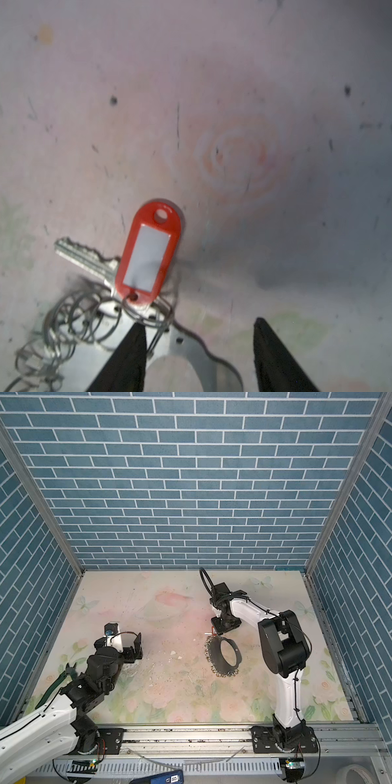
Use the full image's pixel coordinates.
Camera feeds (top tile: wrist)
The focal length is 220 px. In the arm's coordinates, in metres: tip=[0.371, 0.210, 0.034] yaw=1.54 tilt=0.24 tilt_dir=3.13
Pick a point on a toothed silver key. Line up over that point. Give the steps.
Toothed silver key: pixel (84, 258)
Where the gripper would land: (196, 298)
Gap right in the image ≈ -0.055 m
Gap up in the image ≈ 0.020 m
Image right, in the arm's axes = (cos(yaw), sin(yaw)) = (cos(1.54), sin(1.54)) = (0.031, 1.000)
Image up, in the arm's axes = (-sin(yaw), cos(yaw)) = (-1.000, 0.031)
Move = gap right × image right + gap up × image up = -0.055 × (0.031, 1.000) + 0.020 × (-1.000, 0.031) = (-0.022, -0.054) m
Target = tip + move = (0.371, 0.210) + (-0.022, -0.054) = (0.349, 0.156) m
Length of the move = √((-0.022)² + (-0.054)²) = 0.058 m
Lined up already (within 0.02 m)? 0.058 ≥ 0.02, so no
